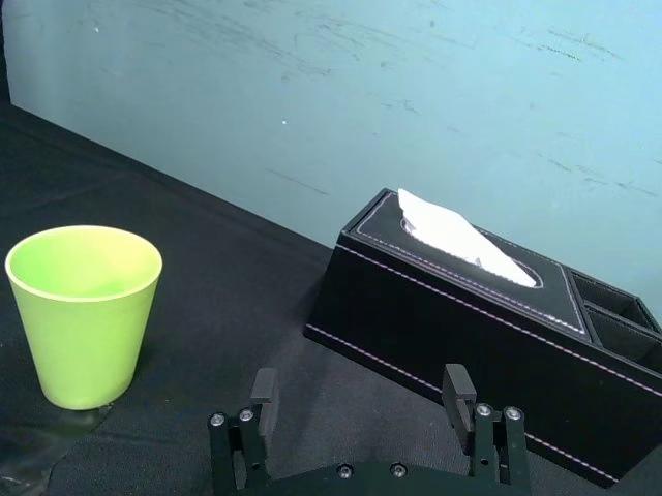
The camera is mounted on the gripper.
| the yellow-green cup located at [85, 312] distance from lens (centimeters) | 17.0 |
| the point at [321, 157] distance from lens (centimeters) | 68.6 |
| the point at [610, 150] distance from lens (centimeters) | 54.9 |
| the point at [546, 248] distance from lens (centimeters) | 62.6 |
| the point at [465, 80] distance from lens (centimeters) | 57.2 |
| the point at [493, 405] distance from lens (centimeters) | 28.1 |
